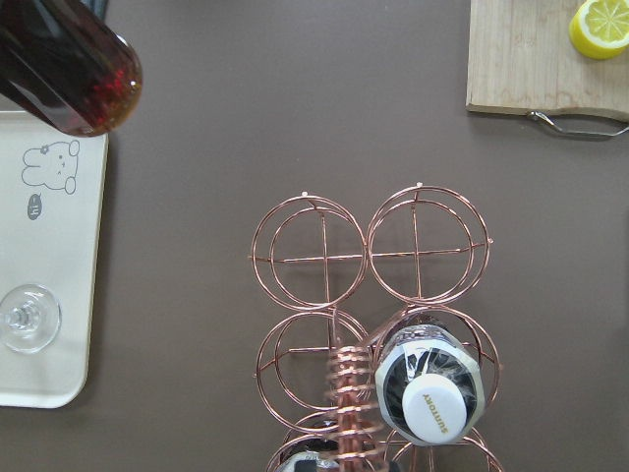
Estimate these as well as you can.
3D dist the basket at pixel <324, 256> to the surface at <193, 22>:
11.8 inches
3D dist the surface at <561, 166> to the surface at <319, 92>:
10.1 inches
3D dist the surface at <170, 34> to the surface at <137, 222>:
8.3 inches
3D dist the surface at <555, 210> to the surface at <363, 233>:
7.5 inches
the basket at pixel <324, 256> depth:
18.1 inches
the surface at <363, 233> depth:
18.1 inches
the surface at <137, 222> depth estimate:
18.9 inches
